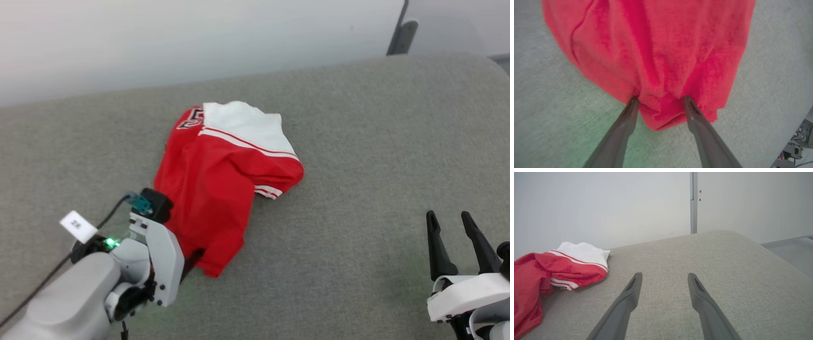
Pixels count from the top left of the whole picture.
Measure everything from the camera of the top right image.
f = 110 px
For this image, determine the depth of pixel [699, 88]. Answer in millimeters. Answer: Depth: 106 mm.
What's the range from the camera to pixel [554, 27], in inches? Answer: I'd say 3.6 in.
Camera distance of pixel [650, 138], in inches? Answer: Close to 4.6 in.
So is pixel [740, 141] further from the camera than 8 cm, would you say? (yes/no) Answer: Yes
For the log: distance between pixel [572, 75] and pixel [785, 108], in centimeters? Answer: Best guess: 28.0 cm.
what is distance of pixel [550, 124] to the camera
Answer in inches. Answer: Roughly 4.0 in.
